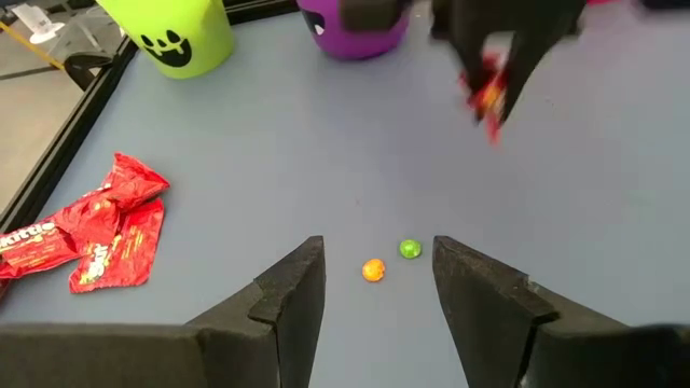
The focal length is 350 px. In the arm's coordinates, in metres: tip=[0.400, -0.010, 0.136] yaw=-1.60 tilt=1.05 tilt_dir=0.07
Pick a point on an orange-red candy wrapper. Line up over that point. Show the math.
Orange-red candy wrapper: pixel (115, 264)
Spot straight below the gripper: (405, 370)
Gap right in the image ≈ -0.236 m
Gap up in the image ≈ 0.091 m
Image right, in the arm's axes = (cos(yaw), sin(yaw)) = (cos(-1.60), sin(-1.60)) = (-0.029, -1.000)
Image up, in the arm's axes = (-sin(yaw), cos(yaw)) = (1.000, -0.029)
Move = gap right · image right + gap up · image up = -0.236 · (-0.029, -1.000) + 0.091 · (1.000, -0.029) = (0.098, 0.233) m
New position = tip + move = (0.400, -0.010) + (0.098, 0.233) = (0.498, 0.223) m
Distance to move = √(0.098² + 0.233²) = 0.253 m
Lined up to begin with (within 0.02 m)? 0.253 ≥ 0.02, so no
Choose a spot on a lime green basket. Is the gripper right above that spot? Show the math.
Lime green basket: pixel (178, 30)
Spot straight below the gripper: (405, 370)
Gap right in the image ≈ -0.224 m
Gap up in the image ≈ 0.360 m
Image right, in the arm's axes = (cos(yaw), sin(yaw)) = (cos(-1.60), sin(-1.60)) = (-0.029, -1.000)
Image up, in the arm's axes = (-sin(yaw), cos(yaw)) = (1.000, -0.029)
Move = gap right · image right + gap up · image up = -0.224 · (-0.029, -1.000) + 0.360 · (1.000, -0.029) = (0.366, 0.214) m
New position = tip + move = (0.400, -0.010) + (0.366, 0.214) = (0.766, 0.204) m
Distance to move = √(0.366² + 0.214²) = 0.424 m
Lined up (within 0.02 m)? 0.424 ≥ 0.02, so no
